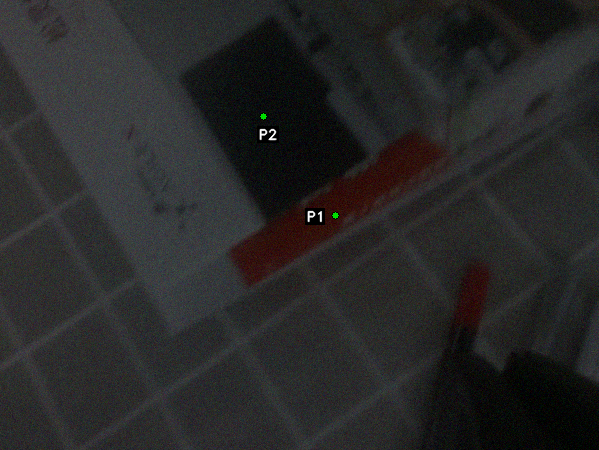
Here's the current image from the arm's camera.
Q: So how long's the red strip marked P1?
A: around 10 centimeters
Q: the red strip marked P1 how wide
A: around 2 centimeters
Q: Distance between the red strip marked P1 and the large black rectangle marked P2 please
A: around 5 centimeters
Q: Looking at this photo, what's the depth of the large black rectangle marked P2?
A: around 28 centimeters
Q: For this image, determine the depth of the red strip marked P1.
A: around 27 centimeters
